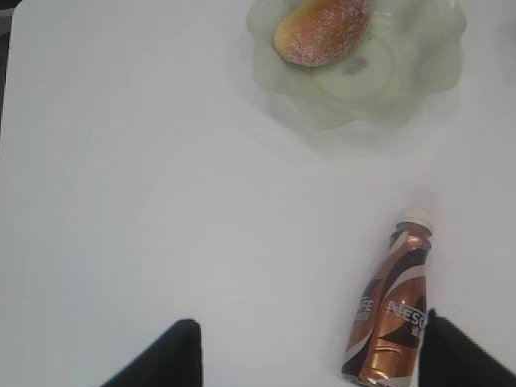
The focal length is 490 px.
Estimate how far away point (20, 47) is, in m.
0.553
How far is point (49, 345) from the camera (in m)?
0.454
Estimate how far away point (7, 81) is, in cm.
54.0
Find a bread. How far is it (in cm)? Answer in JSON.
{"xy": [320, 32], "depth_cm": 48.9}
